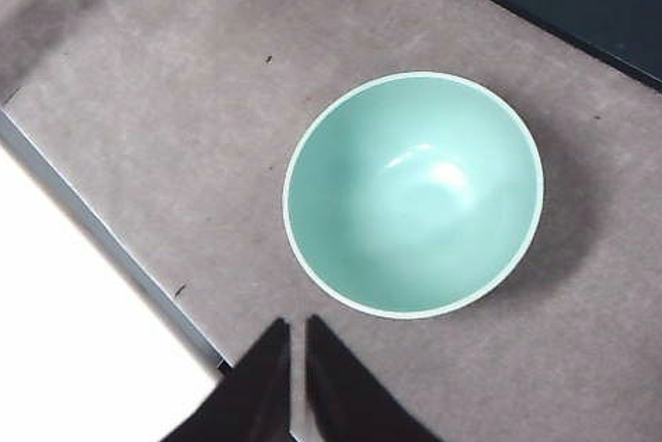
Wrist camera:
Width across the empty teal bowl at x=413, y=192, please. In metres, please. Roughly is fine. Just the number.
0.12
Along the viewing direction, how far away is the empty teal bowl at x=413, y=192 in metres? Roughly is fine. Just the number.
0.35
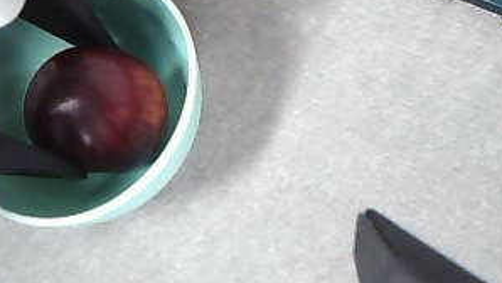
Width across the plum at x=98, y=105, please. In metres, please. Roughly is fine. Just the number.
0.06
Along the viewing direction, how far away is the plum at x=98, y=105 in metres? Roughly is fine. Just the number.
0.31
